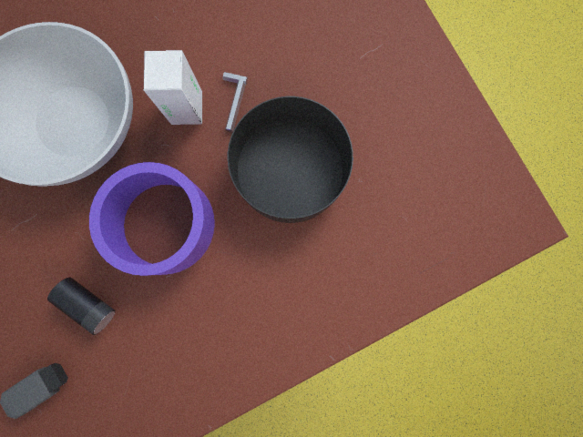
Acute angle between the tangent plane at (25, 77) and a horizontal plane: 41 degrees
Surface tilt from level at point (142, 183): 90 degrees
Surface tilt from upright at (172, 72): 90 degrees
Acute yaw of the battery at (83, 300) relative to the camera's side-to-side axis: 35 degrees
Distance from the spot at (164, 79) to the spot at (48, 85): 15 centimeters
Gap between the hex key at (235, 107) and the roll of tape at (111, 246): 6 centimeters
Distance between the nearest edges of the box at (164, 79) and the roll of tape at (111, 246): 5 centimeters
